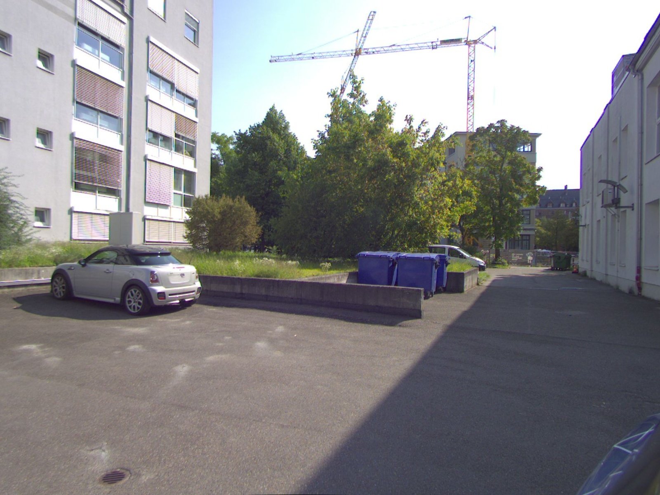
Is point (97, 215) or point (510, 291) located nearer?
point (510, 291)

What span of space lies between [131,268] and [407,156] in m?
12.3

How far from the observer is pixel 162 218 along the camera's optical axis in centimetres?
2217

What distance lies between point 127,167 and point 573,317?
1934 centimetres

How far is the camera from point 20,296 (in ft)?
29.3

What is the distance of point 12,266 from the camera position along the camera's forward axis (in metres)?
9.80

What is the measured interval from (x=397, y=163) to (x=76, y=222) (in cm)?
1409

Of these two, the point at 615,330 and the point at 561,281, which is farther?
the point at 561,281

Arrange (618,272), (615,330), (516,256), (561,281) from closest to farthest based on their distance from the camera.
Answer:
(615,330), (618,272), (561,281), (516,256)

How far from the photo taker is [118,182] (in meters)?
19.3

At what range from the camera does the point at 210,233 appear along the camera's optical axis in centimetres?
1993

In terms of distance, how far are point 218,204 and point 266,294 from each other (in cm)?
1172

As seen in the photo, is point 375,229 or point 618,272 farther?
point 618,272

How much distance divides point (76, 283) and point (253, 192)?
25559 mm

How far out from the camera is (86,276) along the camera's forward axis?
8.72 m

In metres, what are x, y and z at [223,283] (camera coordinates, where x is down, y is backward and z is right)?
(0.89, -10.31, -2.73)

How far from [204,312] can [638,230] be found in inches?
666

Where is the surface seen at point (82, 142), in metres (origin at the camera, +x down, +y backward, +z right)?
(-4.50, -17.38, -11.00)

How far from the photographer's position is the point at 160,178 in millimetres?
22000

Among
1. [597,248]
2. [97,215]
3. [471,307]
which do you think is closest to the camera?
[471,307]

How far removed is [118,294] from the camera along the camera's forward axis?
839cm

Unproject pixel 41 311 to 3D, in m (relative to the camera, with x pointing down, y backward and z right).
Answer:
(1.24, -7.81, -5.78)

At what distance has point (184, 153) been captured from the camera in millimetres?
24144
